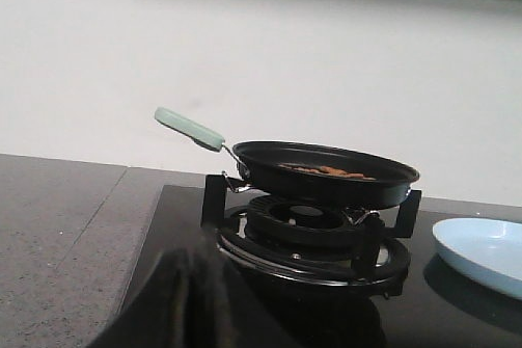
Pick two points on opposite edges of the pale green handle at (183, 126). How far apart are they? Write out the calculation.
Real size: about 6.2 cm
Edge pixels: (156, 112), (223, 146)
Size in pixels = sqrt((223 - 156)^2 + (146 - 112)^2) = 75 px
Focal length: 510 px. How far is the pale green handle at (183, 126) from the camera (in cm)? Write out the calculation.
Depth = focal length * real size / size in pixels = 510 * 6.2 / 75 = 42.2 cm
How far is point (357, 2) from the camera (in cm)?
68.6
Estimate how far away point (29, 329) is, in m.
0.314
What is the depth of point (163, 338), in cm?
7.9
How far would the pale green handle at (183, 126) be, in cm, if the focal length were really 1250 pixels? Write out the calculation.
Depth = focal length * real size / size in pixels = 1250 * 6.2 / 75 = 103.3 cm
